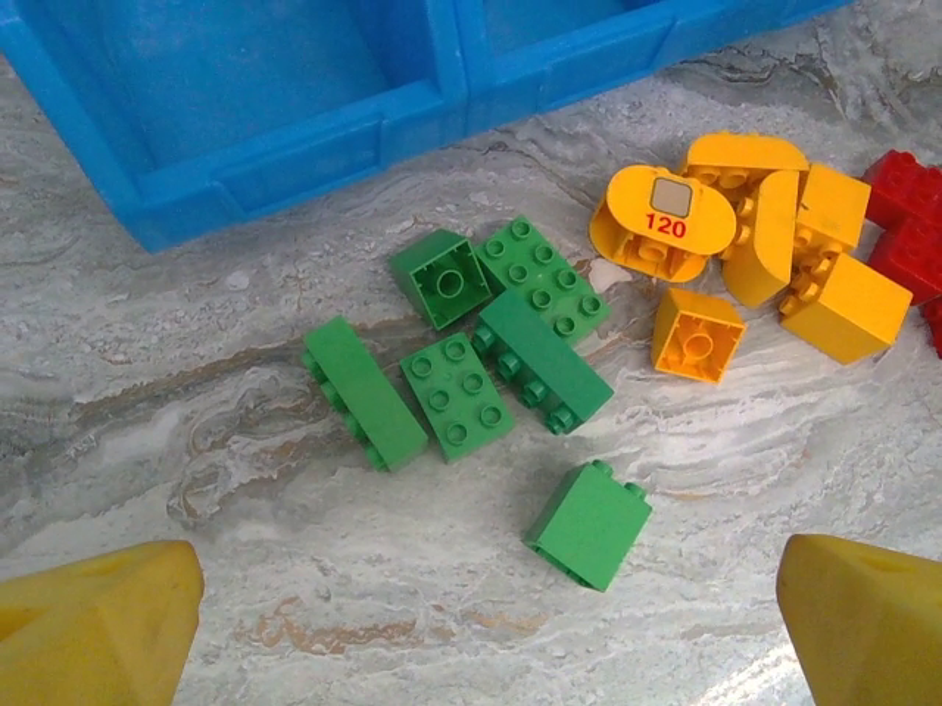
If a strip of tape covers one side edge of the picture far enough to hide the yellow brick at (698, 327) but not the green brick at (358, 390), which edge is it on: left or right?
right
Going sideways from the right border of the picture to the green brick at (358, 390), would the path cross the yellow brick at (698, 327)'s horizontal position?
yes
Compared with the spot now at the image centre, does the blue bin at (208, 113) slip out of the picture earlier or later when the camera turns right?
earlier
